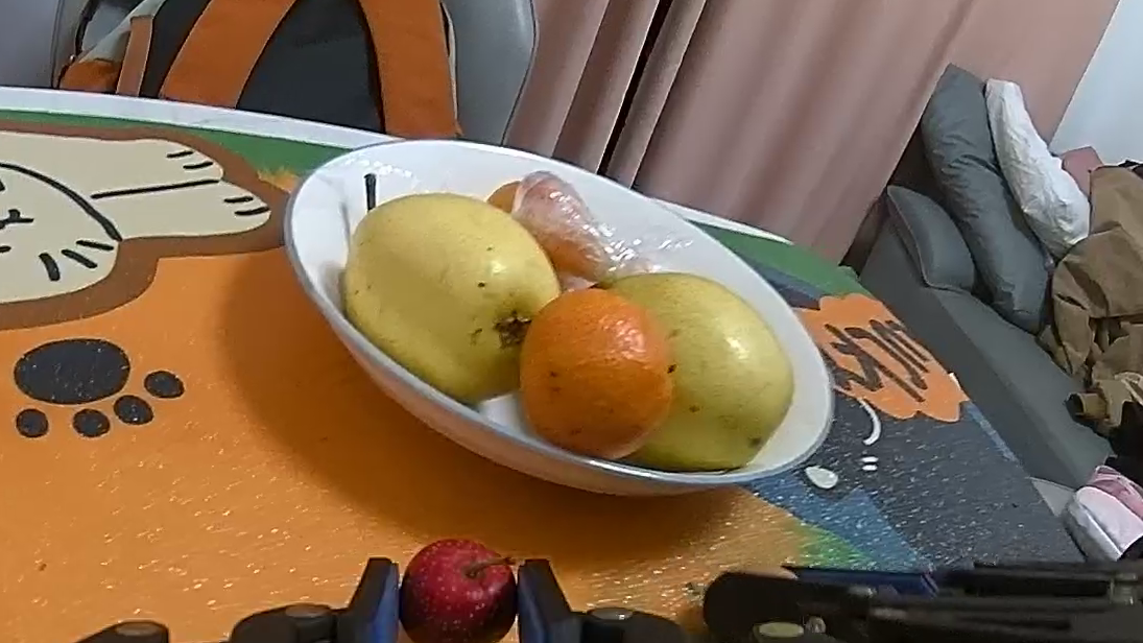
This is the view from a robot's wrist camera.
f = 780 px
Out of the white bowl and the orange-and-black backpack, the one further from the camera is the orange-and-black backpack.
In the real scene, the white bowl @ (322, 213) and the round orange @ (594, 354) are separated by 124 millimetres, point to point.
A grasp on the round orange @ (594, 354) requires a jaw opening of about 38 millimetres.
